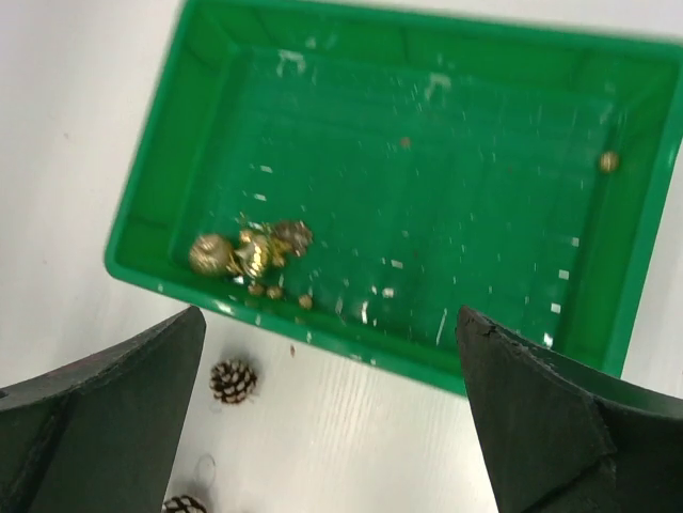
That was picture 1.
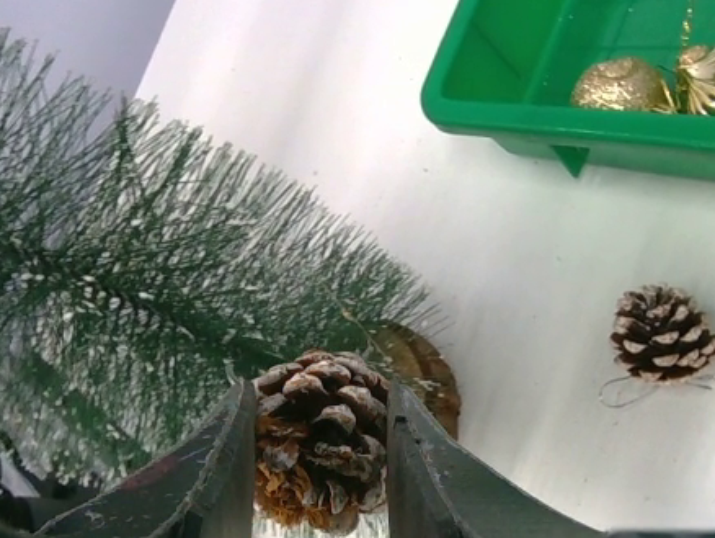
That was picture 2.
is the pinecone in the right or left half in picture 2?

right

